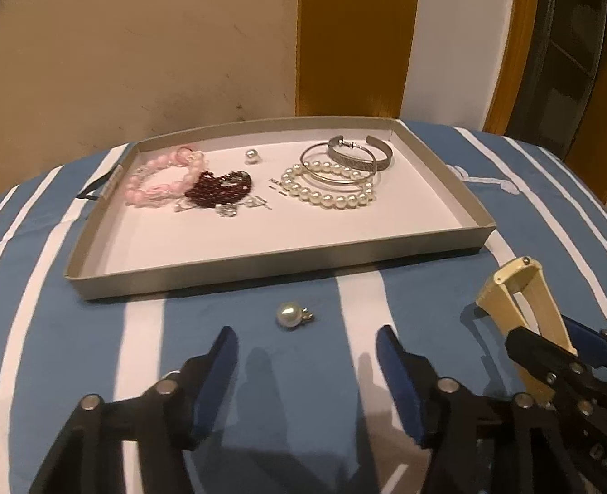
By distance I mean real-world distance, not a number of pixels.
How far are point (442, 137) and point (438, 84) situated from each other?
0.373 feet

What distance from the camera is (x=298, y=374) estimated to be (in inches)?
4.99

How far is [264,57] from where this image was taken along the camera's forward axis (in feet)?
1.042

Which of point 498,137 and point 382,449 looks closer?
point 382,449

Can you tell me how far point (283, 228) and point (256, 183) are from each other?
64 millimetres

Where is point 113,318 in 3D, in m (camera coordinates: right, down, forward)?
(-0.120, 0.043, 0.141)

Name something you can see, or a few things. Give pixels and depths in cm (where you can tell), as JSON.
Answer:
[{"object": "silver cuff", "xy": [363, 153]}, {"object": "hoop", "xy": [335, 167]}, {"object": "watch", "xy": [512, 285], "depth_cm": 12.7}, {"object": "tray", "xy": [263, 271], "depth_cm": 15.4}, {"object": "loose pearl pendant", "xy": [292, 316], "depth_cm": 14.0}, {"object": "pearl bracelet", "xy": [332, 190]}]

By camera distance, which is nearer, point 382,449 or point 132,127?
point 382,449

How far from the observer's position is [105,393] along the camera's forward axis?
0.108 metres

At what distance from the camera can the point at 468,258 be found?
181 mm

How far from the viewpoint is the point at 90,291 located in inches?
5.41

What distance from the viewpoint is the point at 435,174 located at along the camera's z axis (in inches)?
9.39

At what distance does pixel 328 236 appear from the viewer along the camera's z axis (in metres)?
0.192

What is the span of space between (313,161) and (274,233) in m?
0.094

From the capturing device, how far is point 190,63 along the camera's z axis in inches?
11.88

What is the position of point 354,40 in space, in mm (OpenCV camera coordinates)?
(67, -283, 297)

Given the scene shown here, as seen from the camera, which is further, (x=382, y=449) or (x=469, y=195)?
(x=469, y=195)

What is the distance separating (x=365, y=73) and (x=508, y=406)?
0.409 m
